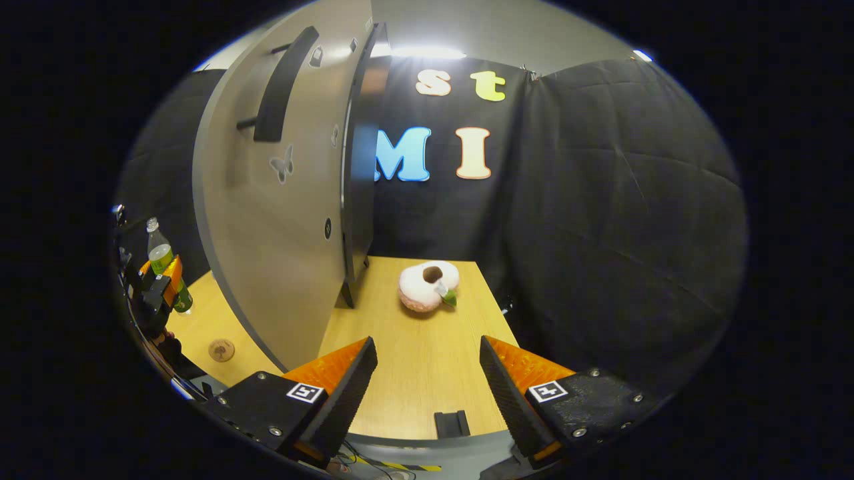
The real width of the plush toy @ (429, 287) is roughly 6.4 inches.
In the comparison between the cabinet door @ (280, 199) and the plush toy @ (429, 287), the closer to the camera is the cabinet door.
